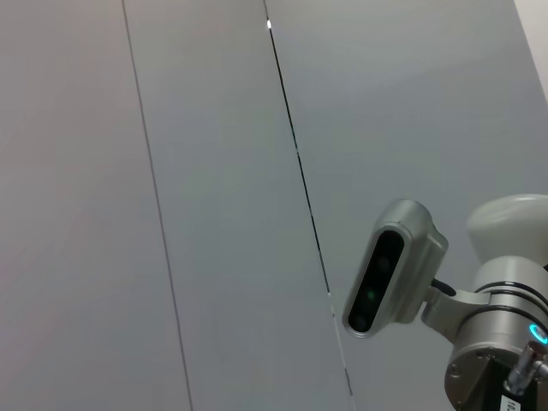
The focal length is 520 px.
### Please tell me the depth of the spot at pixel 19,58 as seen from the camera. (Unit: metres)
Approx. 0.448 m.

### Where in the image do you see the grey panelled wall, and how far from the camera (in metres)?
214,171, 0.685 m

### Depth to the spot at pixel 285,396, please. (Unit: metres)
Approx. 0.710 m.

